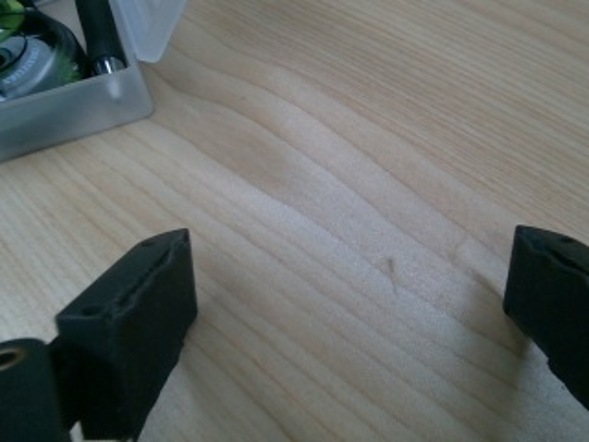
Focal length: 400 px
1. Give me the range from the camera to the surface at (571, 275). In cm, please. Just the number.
7
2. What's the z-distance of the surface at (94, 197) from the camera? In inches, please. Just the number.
5
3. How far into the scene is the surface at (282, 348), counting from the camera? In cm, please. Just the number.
10
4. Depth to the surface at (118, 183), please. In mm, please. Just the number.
126
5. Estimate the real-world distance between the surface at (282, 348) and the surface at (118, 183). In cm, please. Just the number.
7
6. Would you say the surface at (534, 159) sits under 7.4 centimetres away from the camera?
no
